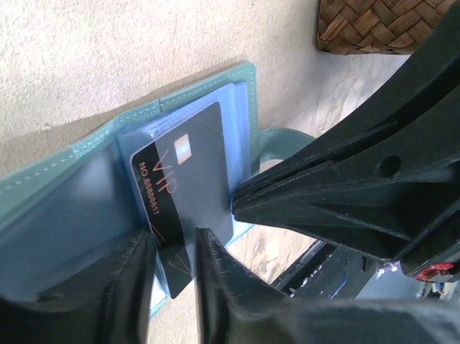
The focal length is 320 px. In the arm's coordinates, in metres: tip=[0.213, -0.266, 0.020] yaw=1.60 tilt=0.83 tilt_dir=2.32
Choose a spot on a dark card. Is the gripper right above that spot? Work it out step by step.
Dark card: at (178, 166)
Spot straight below the gripper: (175, 232)
Error right in the picture ~ 0.001 m
Error up in the picture ~ 0.032 m
Picture right, in the arm's axes = (cos(yaw), sin(yaw)) = (cos(1.60), sin(1.60)) = (-0.029, 1.000)
Picture up, in the arm's axes = (-sin(yaw), cos(yaw)) = (-1.000, -0.029)
Move = error right * picture right + error up * picture up = 0.001 * (-0.029, 1.000) + 0.032 * (-1.000, -0.029) = (-0.032, 0.000) m
Goal = tip + move = (0.213, -0.266) + (-0.032, 0.000) = (0.181, -0.266) m
Distance to move = sqrt((-0.032)**2 + 0.000**2) = 0.032 m
Lined up (within 0.02 m)? 0.032 >= 0.02, so no
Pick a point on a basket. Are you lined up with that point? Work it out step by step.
Basket: at (364, 26)
Spot straight below the gripper: (175, 232)
Error right in the picture ~ 0.116 m
Error up in the picture ~ 0.096 m
Picture right, in the arm's axes = (cos(yaw), sin(yaw)) = (cos(1.60), sin(1.60)) = (-0.029, 1.000)
Picture up, in the arm's axes = (-sin(yaw), cos(yaw)) = (-1.000, -0.029)
Move = error right * picture right + error up * picture up = 0.116 * (-0.029, 1.000) + 0.096 * (-1.000, -0.029) = (-0.099, 0.113) m
Goal = tip + move = (0.213, -0.266) + (-0.099, 0.113) = (0.114, -0.153) m
Distance to move = sqrt((-0.099)**2 + 0.113**2) = 0.150 m
Lined up (within 0.02 m)? 0.150 >= 0.02, so no
